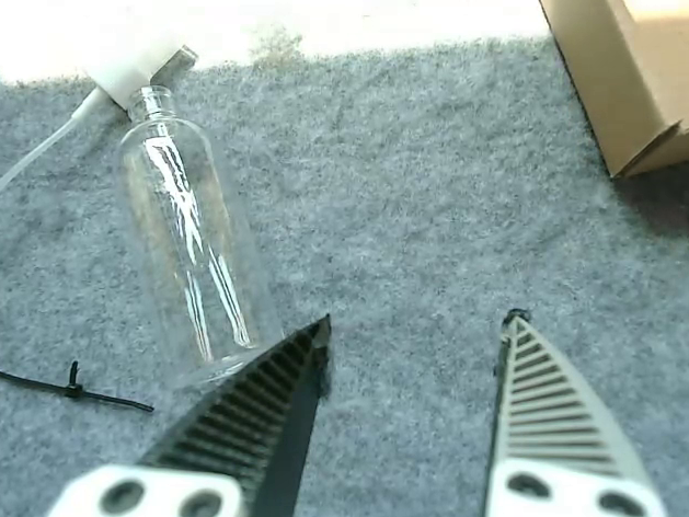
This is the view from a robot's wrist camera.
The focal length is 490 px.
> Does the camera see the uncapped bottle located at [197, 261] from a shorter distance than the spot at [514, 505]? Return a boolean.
False
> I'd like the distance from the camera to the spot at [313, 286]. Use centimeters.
Roughly 19.1 cm.
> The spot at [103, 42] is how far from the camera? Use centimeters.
I'd say 22.8 cm.
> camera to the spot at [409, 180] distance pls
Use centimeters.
Its depth is about 19.4 cm.
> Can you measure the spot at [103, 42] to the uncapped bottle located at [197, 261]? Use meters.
It comes to 0.116 m.
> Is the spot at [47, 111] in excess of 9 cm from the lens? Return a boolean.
True
